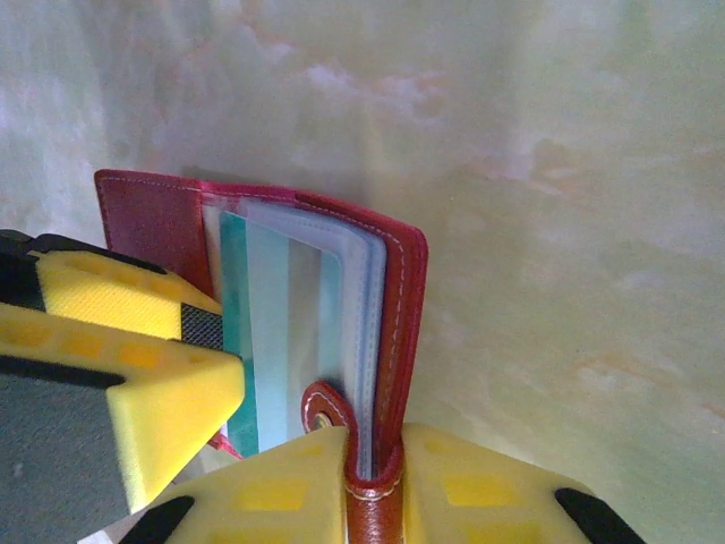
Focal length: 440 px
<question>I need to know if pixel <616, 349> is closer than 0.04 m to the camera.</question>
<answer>no</answer>
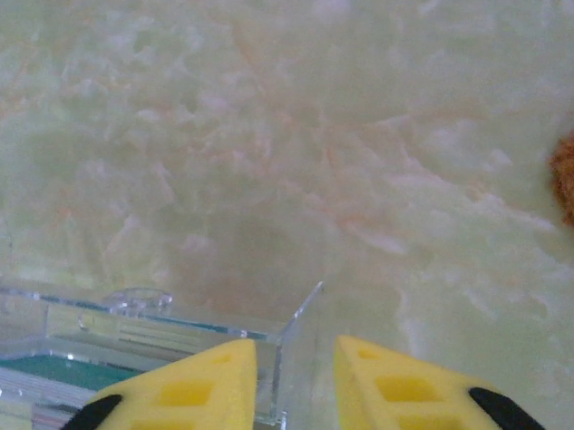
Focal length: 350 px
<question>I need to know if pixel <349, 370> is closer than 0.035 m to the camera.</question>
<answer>no</answer>
